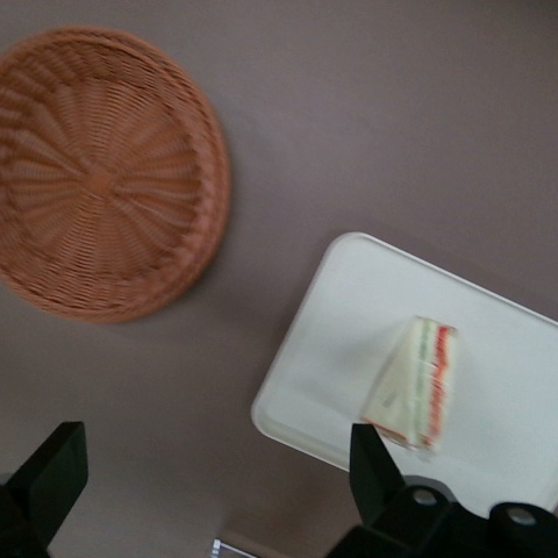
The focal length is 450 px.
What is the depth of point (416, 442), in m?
0.44
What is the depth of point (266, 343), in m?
0.53
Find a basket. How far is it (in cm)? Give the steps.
Pixel: (93, 165)
Opposite edges: (91, 28), (91, 321)
Size in the image = 321 − 28 = 293 px
Physical size ≈ 28.9 cm
Distance = focal length × physical size ÷ size in the image = 450 × 28.9 ÷ 293 = 44.4 cm
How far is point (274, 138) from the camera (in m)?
0.49
